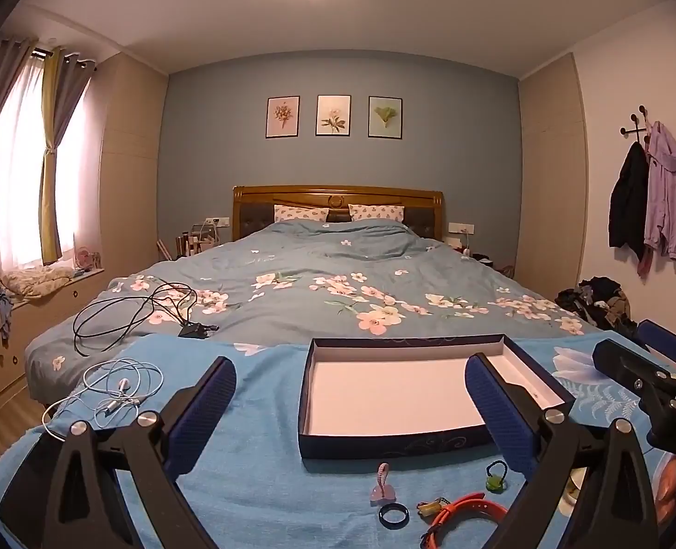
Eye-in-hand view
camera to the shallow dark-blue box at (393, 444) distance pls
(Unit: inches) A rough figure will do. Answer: about 8 inches
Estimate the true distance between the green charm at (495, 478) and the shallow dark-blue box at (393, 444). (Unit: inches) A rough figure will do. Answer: about 4 inches
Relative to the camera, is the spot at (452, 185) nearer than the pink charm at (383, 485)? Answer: no
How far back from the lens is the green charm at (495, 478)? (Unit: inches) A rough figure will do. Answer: about 7 inches
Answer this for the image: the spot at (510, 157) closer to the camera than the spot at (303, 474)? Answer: no
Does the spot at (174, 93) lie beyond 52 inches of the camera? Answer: yes
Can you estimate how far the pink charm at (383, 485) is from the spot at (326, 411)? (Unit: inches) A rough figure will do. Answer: about 4 inches
